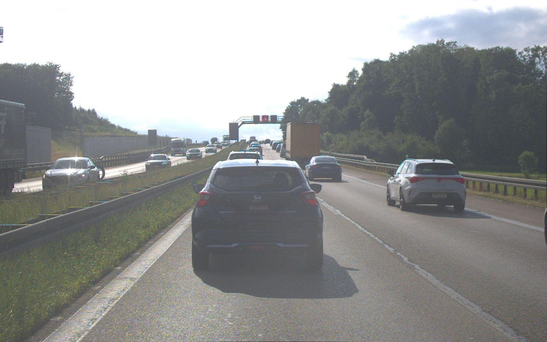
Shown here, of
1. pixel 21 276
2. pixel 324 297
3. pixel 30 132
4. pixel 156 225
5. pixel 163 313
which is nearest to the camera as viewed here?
pixel 21 276

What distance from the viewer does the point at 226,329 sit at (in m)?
8.64

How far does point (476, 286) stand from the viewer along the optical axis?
1155 centimetres

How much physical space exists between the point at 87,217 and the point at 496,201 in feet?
69.0

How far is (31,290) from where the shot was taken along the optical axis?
28.0 feet

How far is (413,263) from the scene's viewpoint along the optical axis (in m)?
13.9

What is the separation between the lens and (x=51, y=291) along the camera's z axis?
31.8 ft

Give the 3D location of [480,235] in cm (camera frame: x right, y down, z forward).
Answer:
(407, 131, 1900)

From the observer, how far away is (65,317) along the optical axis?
9232 mm

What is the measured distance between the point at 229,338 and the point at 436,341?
173cm

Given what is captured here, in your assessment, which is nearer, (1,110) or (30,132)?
(1,110)

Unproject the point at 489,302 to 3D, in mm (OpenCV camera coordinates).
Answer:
(2311, 1426, 10379)

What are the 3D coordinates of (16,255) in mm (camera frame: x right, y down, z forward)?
(-2561, 872, 9786)

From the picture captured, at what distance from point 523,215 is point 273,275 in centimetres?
1481

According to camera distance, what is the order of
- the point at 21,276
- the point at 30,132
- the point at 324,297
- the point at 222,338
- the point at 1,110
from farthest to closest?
the point at 30,132 > the point at 1,110 > the point at 324,297 > the point at 21,276 > the point at 222,338

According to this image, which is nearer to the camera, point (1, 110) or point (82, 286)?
point (82, 286)

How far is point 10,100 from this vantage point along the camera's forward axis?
135 feet

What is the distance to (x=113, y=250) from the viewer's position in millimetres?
13588

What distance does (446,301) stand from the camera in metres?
10.5

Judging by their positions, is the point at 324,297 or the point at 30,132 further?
the point at 30,132

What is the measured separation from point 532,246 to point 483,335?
885 centimetres

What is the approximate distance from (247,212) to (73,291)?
2703 millimetres

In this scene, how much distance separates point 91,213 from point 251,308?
493cm
